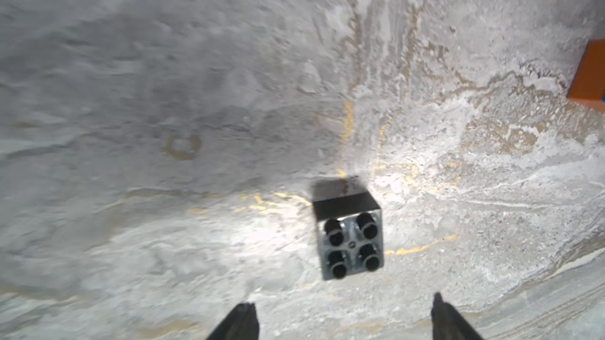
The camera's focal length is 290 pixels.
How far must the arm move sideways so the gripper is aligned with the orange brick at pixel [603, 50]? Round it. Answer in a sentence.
I need to move sideways to line up with the orange brick at pixel [603, 50], and the move is 13 centimetres to the right.
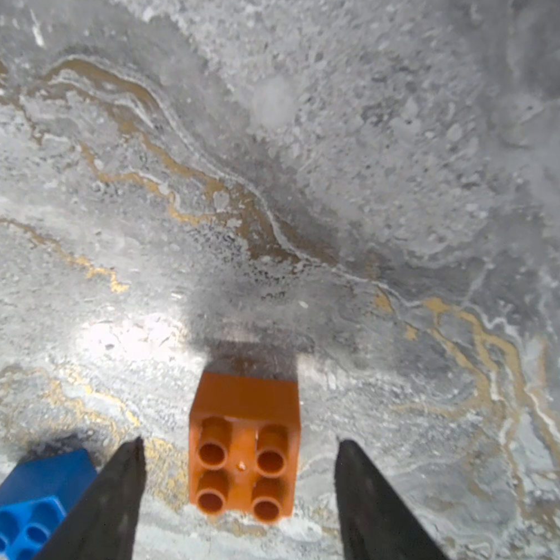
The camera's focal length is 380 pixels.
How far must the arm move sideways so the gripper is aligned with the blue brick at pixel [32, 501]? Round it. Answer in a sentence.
I need to move sideways to line up with the blue brick at pixel [32, 501], and the move is 7 centimetres to the left.
